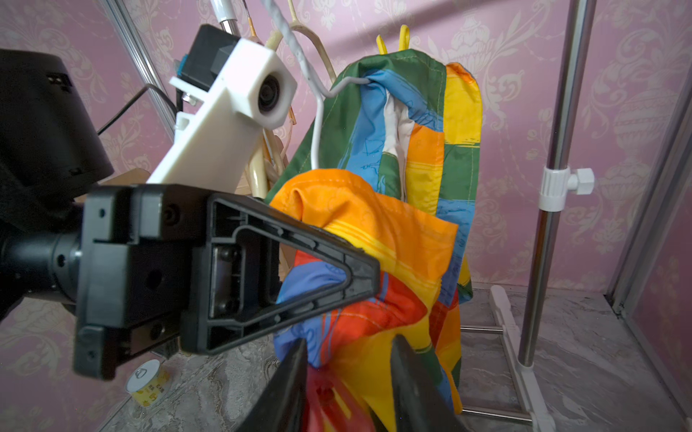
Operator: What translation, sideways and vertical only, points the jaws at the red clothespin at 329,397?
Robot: Shift it 0.7 cm left and 1.7 cm down.
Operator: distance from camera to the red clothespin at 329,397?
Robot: The camera is 9.7 cm from the red clothespin at 329,397.
